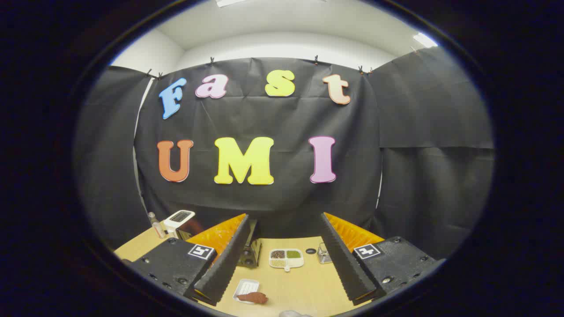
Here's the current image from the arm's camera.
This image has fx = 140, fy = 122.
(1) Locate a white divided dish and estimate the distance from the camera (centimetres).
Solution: 287,259, 49.6 centimetres
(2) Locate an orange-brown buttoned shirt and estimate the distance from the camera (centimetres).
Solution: I don't see an orange-brown buttoned shirt.
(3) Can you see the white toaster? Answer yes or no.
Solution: no
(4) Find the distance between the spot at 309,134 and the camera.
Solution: 81.1 centimetres
